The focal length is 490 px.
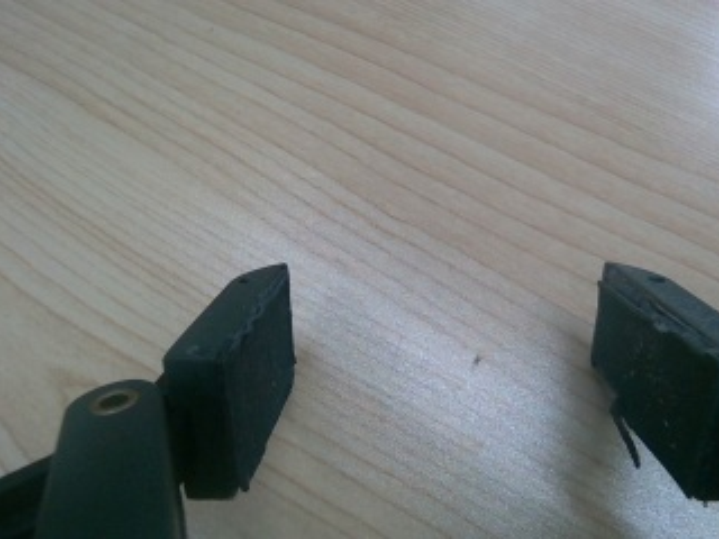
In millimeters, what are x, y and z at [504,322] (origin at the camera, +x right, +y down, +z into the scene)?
(34, 12, 110)

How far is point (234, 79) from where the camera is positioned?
15.8cm

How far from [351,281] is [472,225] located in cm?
3.4

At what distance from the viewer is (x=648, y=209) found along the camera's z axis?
4.78 inches

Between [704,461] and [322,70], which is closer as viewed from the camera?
[704,461]

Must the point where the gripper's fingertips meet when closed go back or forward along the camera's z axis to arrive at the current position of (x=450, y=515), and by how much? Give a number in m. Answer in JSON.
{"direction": "back", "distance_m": 0.019}

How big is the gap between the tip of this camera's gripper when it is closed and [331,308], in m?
0.025

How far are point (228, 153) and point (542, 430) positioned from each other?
4.30 inches

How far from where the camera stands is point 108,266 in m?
0.127

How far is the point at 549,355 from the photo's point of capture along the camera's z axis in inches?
4.15

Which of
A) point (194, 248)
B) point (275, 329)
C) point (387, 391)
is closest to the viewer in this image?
point (275, 329)

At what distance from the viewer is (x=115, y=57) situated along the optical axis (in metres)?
0.167

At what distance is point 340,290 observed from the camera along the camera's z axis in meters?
0.118

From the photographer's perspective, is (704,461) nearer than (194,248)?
Yes

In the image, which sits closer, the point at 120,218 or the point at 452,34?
the point at 120,218

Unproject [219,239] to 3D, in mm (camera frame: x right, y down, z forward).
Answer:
(-35, -8, 128)

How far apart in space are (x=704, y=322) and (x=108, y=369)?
0.379 ft

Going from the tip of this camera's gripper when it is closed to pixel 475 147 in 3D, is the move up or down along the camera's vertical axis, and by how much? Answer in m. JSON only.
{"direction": "up", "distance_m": 0.041}

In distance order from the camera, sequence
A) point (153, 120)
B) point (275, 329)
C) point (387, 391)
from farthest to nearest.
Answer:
1. point (153, 120)
2. point (387, 391)
3. point (275, 329)

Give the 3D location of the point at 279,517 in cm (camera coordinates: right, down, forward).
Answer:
(-1.5, 4.8, 9.6)

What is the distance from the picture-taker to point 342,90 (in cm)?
15.1

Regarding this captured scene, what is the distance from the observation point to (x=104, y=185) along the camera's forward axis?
0.459 ft

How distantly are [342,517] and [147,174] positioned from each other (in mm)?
104

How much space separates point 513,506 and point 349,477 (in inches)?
1.28

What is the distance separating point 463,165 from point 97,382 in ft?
0.341

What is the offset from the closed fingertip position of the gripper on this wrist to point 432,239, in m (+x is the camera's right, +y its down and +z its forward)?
(0.000, -0.014, 0.011)

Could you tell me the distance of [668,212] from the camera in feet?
0.395
